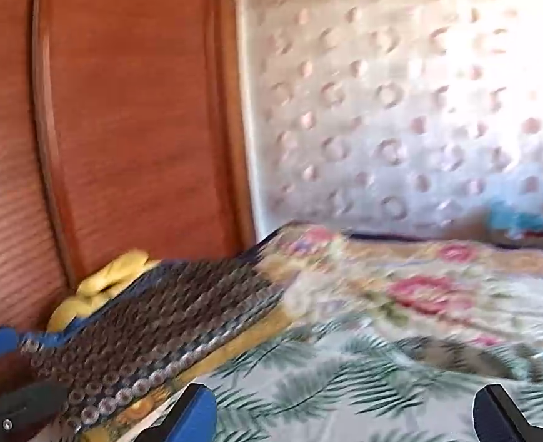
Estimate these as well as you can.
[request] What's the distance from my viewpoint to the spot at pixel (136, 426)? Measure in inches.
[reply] around 16.5in
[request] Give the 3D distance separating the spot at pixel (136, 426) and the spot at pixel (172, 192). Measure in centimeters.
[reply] around 95.9cm
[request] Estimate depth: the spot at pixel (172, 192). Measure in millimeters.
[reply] around 1302mm
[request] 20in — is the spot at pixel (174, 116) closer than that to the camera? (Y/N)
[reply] N
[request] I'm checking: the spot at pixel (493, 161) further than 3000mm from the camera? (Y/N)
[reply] N
